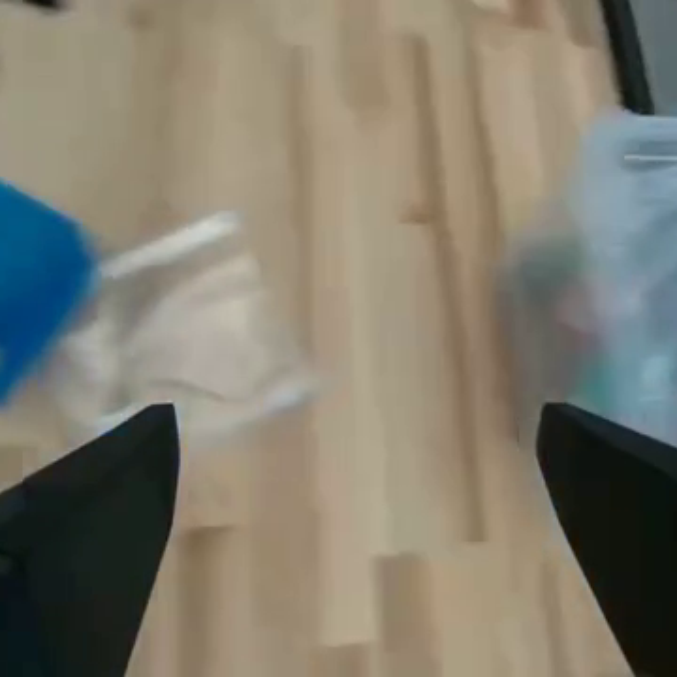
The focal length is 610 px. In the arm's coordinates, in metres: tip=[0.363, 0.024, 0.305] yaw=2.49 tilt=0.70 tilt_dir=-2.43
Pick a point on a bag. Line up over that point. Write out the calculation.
Bag: at (179, 339)
Going straight down, the gripper lands at: (242, 507)
Offset right in the image ~ -0.048 m
Offset up in the image ~ 0.113 m
Image right, in the arm's axes = (cos(yaw), sin(yaw)) = (cos(2.49), sin(2.49)) = (-0.795, 0.606)
Image up, in the arm's axes = (-sin(yaw), cos(yaw)) = (-0.606, -0.795)
Move = offset right * image right + offset up * image up = -0.048 * (-0.795, 0.606) + 0.113 * (-0.606, -0.795) = (-0.030, -0.119) m
Goal = tip + move = (0.363, 0.024) + (-0.030, -0.119) = (0.333, -0.095) m
Length of the move = sqrt((-0.030)**2 + (-0.119)**2) = 0.123 m
Lined up before moving (within 0.02 m)? 0.123 >= 0.02, so no
